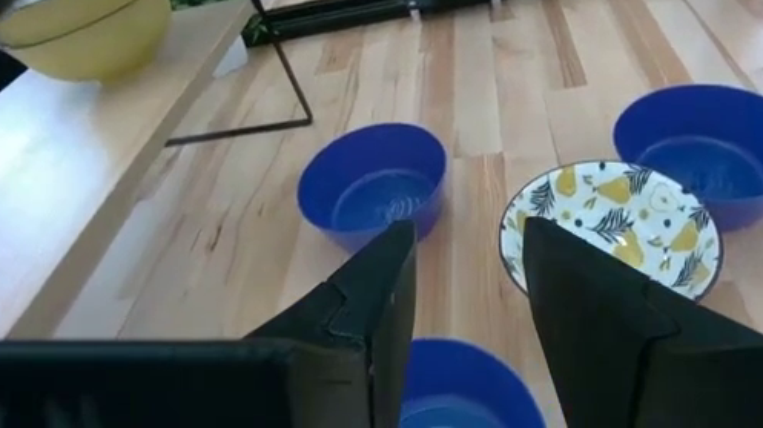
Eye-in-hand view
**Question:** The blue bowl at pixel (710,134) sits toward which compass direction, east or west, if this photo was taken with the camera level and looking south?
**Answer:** west

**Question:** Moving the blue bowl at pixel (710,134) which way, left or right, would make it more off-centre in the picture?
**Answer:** right

